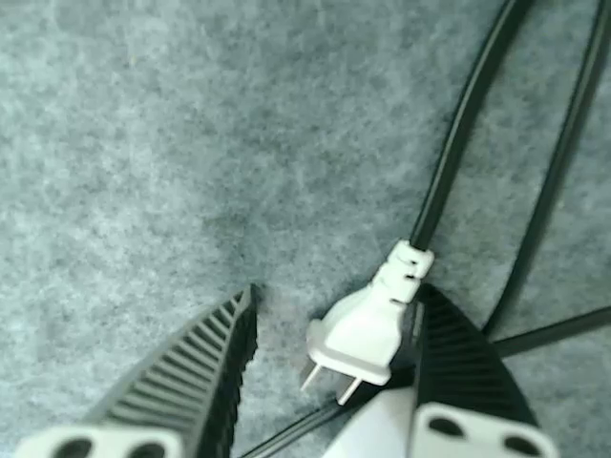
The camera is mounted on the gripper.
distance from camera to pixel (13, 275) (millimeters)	105
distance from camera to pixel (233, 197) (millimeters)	101
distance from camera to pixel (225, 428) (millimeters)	89
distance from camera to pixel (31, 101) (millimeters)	88
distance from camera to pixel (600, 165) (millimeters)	104
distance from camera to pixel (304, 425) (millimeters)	136
